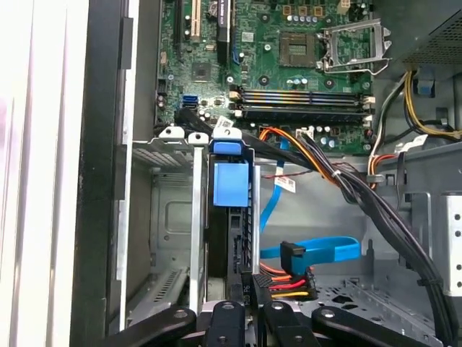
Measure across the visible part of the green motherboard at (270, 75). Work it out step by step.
Physical span ≈ 24.2 cm
Edges: (159, 74), (370, 77)
Span in pixels = √((370 − 159)² + (77 − 74)²) = 211 px
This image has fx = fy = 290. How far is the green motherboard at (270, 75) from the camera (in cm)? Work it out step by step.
Depth = focal length × physical span / span in pixels = 290 × 24.2 / 211 = 33.3 cm
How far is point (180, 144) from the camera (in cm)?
19.3
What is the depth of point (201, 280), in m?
0.176
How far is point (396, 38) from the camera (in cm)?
29.5
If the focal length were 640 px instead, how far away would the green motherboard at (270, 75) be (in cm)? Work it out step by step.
Depth = focal length × physical span / span in pixels = 640 × 24.2 / 211 = 73.4 cm
